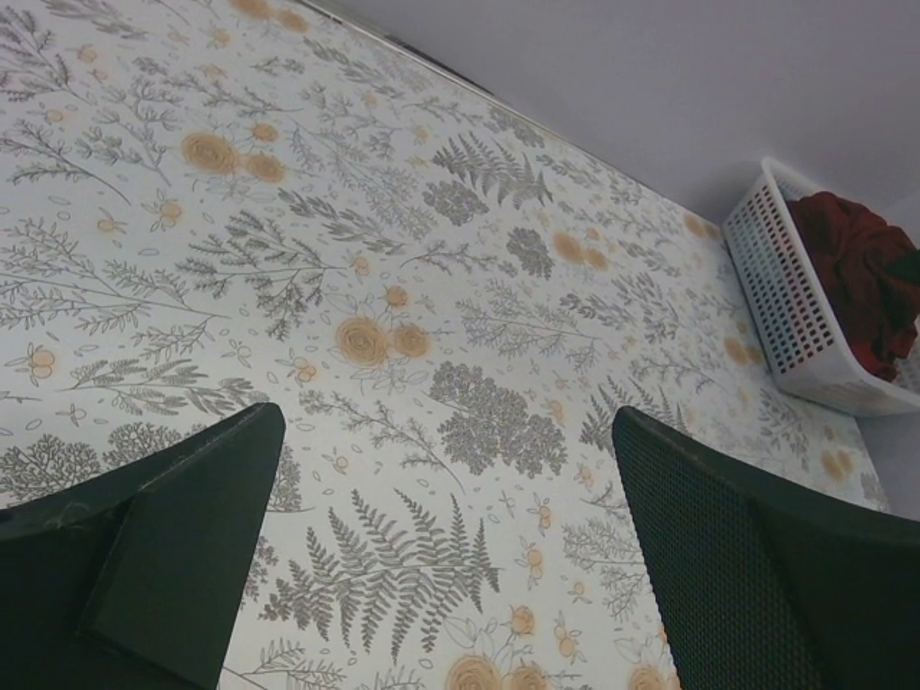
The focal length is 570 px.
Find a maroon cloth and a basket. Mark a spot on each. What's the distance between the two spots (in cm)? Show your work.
Maroon cloth: pixel (851, 243), depth ≈ 67.5 cm
Basket: pixel (815, 367), depth ≈ 63.6 cm
Difference across the image ≈ 16.4 cm
Depth difference = 67.5 - 63.6 = 3.9 cm
Total distance = sqrt(difference across the image^2 + depth difference^2) = sqrt(16.4^2 + 3.9^2) = 16.9 cm
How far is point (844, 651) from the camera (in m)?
0.064
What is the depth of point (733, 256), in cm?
79.3
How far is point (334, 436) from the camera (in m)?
0.365
